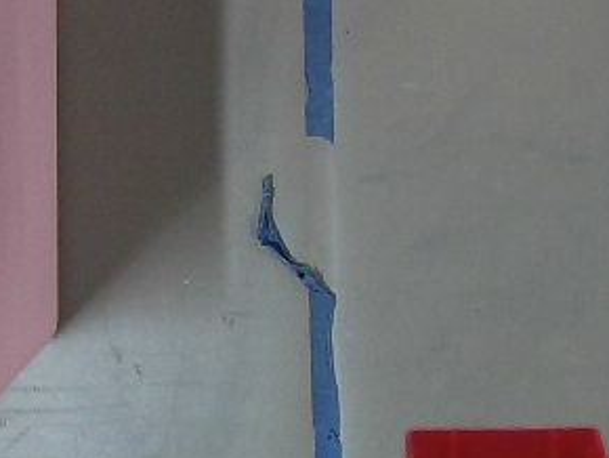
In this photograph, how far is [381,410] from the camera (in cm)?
36.6

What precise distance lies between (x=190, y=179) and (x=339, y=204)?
0.055 m

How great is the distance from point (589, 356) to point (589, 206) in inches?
2.21

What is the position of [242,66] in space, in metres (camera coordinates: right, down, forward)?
(-0.022, -0.058, 0.351)

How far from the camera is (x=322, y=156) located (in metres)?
0.353

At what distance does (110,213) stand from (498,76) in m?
0.150

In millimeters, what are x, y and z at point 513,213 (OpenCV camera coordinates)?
(76, -6, 347)

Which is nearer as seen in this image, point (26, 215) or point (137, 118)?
point (26, 215)

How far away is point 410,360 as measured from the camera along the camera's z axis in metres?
0.362

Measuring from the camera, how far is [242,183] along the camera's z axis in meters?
0.359

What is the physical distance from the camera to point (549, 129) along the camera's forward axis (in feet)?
1.115

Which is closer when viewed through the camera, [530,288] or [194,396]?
[530,288]

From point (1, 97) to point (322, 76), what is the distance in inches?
4.19

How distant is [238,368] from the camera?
371 millimetres

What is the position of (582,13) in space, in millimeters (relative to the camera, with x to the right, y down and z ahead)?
(98, -76, 331)

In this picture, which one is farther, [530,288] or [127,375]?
[127,375]

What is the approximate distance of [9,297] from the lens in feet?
1.058

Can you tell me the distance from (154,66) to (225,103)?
28 mm

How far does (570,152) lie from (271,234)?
0.369 feet

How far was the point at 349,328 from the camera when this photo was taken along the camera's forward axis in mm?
363

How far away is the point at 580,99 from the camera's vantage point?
336mm
